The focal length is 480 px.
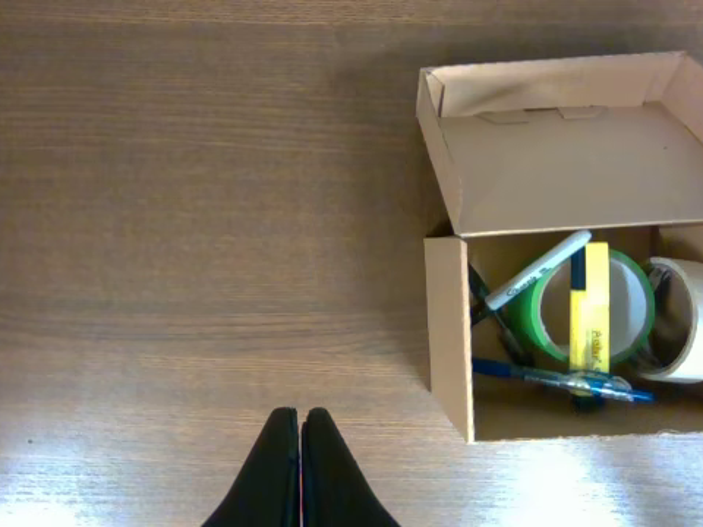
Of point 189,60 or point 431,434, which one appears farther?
point 431,434

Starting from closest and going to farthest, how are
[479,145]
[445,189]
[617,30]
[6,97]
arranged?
1. [445,189]
2. [479,145]
3. [6,97]
4. [617,30]

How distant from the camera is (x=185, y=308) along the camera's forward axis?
39.5cm

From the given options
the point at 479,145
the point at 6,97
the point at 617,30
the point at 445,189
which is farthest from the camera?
the point at 617,30

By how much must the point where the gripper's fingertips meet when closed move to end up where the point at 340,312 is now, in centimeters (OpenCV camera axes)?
(-0.1, 0.7, 30.9)

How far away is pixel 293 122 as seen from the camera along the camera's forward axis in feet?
1.29

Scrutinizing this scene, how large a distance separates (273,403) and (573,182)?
28.6cm

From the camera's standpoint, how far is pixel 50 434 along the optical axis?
1.288 ft

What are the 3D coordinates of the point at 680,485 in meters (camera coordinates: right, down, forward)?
(0.280, 0.190, 0.428)

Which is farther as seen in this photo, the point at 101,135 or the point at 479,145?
the point at 101,135

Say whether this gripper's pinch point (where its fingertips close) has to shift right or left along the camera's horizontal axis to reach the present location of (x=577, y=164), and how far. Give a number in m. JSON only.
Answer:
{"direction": "right", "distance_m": 0.163}

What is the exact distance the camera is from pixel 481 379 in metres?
0.41

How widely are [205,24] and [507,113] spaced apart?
0.26 metres

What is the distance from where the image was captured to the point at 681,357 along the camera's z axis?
1.119 feet

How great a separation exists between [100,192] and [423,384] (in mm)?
319

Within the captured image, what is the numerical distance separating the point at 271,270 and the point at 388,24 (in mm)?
225

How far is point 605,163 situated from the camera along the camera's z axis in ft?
1.12

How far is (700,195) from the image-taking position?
32.3cm

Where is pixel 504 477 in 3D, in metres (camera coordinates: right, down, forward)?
(0.131, 0.185, 0.419)

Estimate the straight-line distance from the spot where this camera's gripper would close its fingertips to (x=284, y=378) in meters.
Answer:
0.32

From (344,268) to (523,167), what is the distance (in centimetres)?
15.6

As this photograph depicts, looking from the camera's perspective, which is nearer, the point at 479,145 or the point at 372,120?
the point at 479,145

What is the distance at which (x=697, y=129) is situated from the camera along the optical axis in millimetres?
362

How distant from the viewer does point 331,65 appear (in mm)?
393

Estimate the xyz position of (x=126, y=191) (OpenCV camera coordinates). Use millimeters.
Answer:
(-190, -61, 387)

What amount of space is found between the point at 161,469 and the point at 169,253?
0.618 ft

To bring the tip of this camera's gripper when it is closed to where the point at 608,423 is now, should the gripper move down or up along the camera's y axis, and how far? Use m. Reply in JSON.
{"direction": "down", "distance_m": 0.074}
